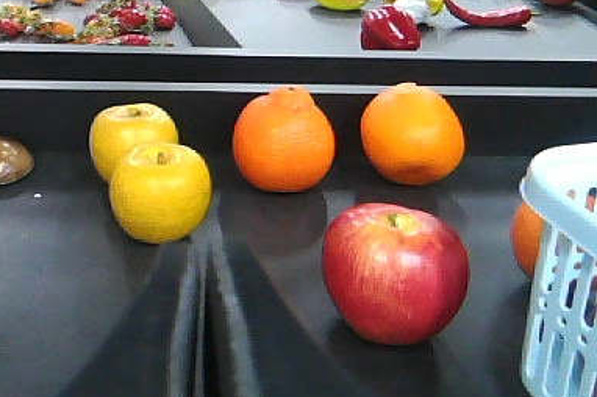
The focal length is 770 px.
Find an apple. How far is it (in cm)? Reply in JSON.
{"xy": [394, 260], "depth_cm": 49.9}
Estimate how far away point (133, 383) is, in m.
0.077
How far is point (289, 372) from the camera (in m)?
0.080
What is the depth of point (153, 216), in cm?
60.3
